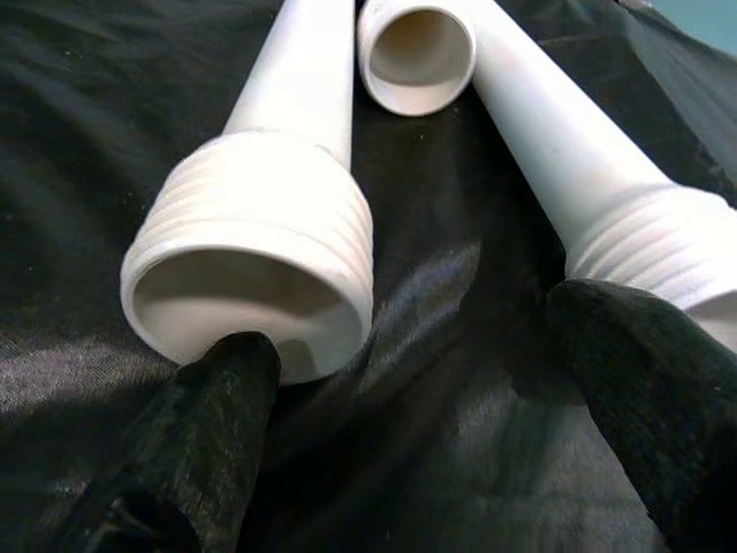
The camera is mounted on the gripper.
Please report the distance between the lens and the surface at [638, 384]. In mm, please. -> 70
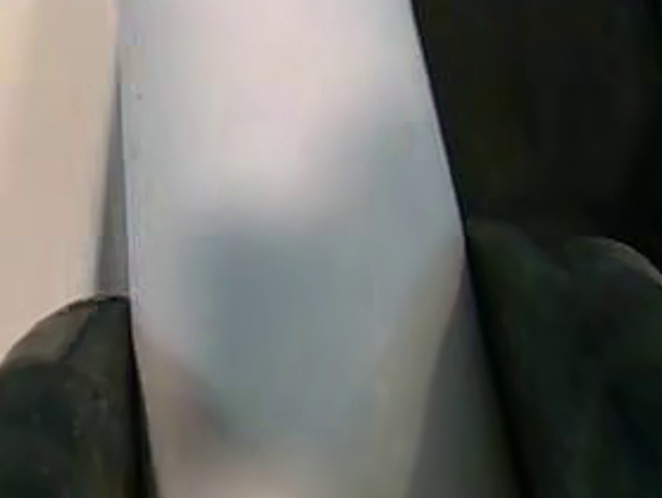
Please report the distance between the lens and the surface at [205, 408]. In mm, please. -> 80
